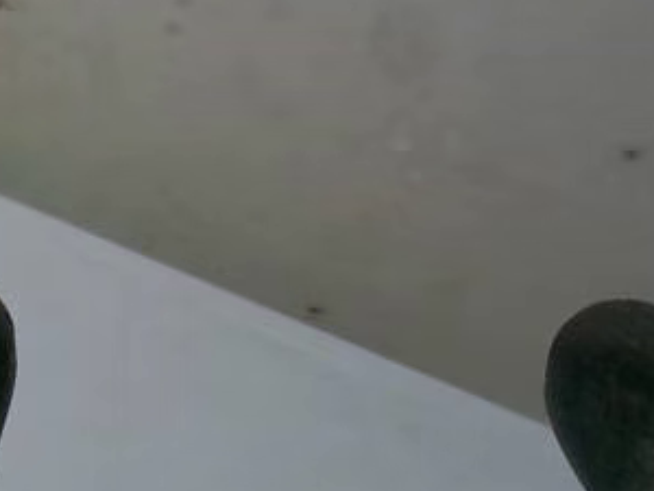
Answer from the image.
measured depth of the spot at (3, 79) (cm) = 83.4
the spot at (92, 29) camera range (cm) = 79.7
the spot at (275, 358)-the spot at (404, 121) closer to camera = spot at (275, 358)
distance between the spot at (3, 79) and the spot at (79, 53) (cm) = 9.3
